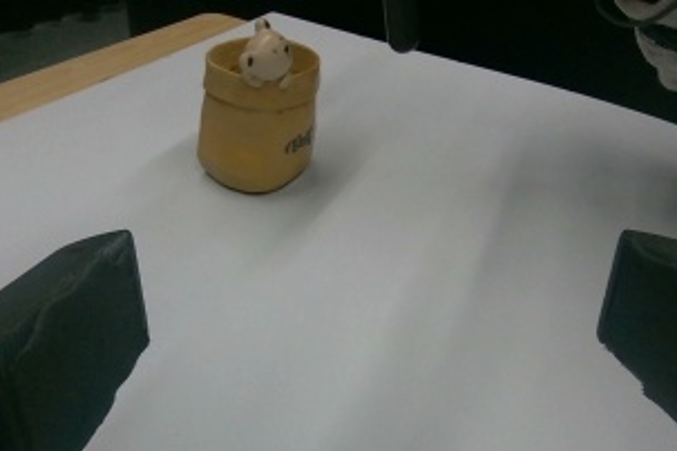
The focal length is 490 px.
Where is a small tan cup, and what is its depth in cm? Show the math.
Pixel: (255, 119)
Edges: (201, 111), (314, 122)
Size in pixels = sqrt((314 - 201)^2 + (122 - 111)^2) = 114 px
Physical size: about 7.3 cm
Depth = focal length * physical size / size in pixels = 490 * 7.3 / 114 = 31.4 cm
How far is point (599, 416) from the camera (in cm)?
23.1
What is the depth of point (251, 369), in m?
0.229
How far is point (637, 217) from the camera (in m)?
0.367
